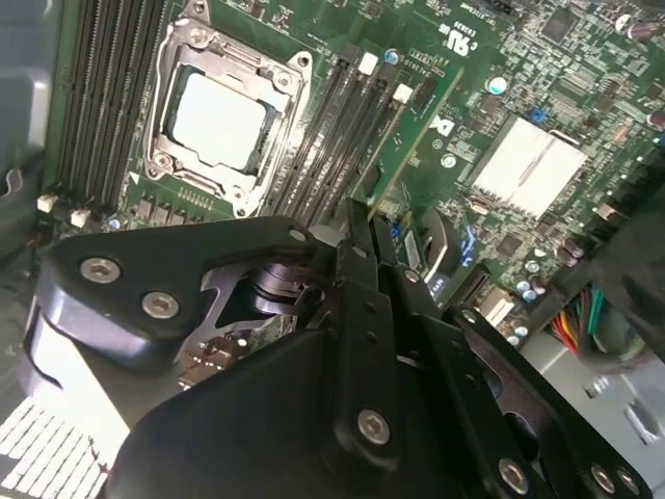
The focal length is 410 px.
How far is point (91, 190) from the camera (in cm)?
24.7
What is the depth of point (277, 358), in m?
0.079
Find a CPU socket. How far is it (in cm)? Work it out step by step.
Pixel: (230, 104)
Edge pixels: (200, 188), (242, 44)
Apparent size = sqrt((242 - 200)^2 + (188 - 44)^2) = 150 px
Actual size: about 8.2 cm
Distance = focal length * actual size / apparent size = 410 * 8.2 / 150 = 22.4 cm
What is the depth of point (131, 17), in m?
0.200
